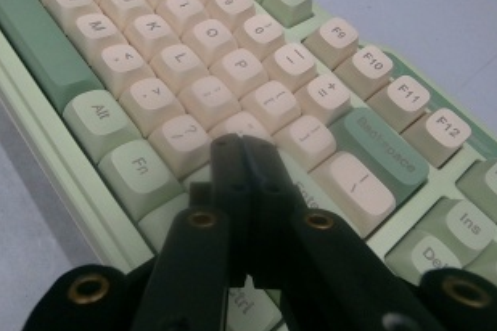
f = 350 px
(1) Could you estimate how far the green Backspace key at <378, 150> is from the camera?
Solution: About 12.2 cm.
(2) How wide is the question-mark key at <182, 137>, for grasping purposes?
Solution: About 1.6 cm.
